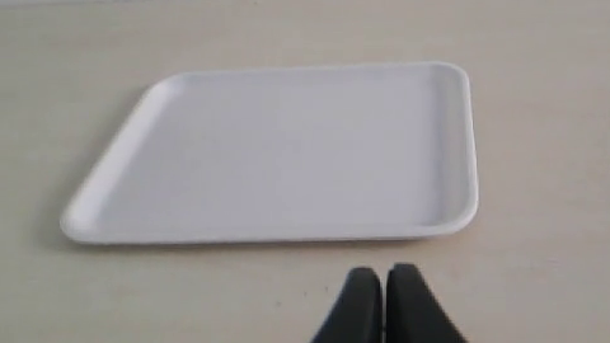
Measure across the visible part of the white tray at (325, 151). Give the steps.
Actual span ≈ 26.4 cm
Opposite edges: (97, 164), (472, 147)
Span in the image = √((472 - 97)² + (164 - 147)²) = 375 px
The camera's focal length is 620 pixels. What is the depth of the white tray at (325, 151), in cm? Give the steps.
Depth = focal length · actual span / span in the image = 620 · 26.4 / 375 = 43.6 cm
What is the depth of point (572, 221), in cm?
36.6
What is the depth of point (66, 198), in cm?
42.8
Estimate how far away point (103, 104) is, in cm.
52.3
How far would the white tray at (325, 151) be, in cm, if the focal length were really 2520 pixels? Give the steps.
Depth = focal length · actual span / span in the image = 2520 · 26.4 / 375 = 177.4 cm
